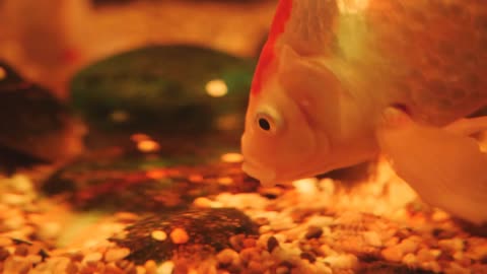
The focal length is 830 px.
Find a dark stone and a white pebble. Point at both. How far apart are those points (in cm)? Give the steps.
Dark stone: at (197, 228), depth ≈ 28.1 cm
White pebble: at (342, 261), depth ≈ 26.5 cm
Offset in the image plane ≈ 4.8 cm
Depth offset = 28.1 - 26.5 = 1.6 cm
Total distance = √(offset in the image plane² + depth offset²) = √(4.8² + 1.6²) = 5.1 cm
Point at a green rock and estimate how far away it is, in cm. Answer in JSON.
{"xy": [164, 90], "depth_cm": 47.1}
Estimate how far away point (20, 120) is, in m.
0.406
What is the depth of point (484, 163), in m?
0.232
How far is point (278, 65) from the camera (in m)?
0.249
